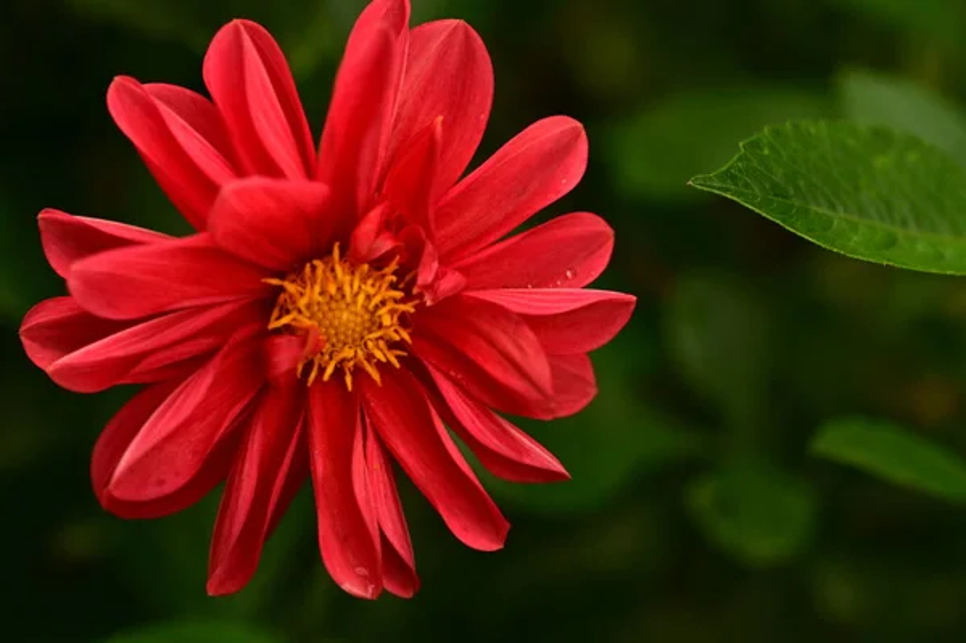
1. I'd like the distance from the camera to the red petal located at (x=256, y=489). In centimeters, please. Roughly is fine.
Roughly 26 centimeters from the viewpoint.
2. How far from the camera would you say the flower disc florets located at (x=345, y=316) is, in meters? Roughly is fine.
The depth is 0.26 meters.
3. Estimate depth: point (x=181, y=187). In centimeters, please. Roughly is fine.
That's 25 centimeters.
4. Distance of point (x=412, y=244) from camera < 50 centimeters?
yes
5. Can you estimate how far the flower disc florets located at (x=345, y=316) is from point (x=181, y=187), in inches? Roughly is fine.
Best guess: 1 inch.
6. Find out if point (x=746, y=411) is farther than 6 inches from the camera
yes
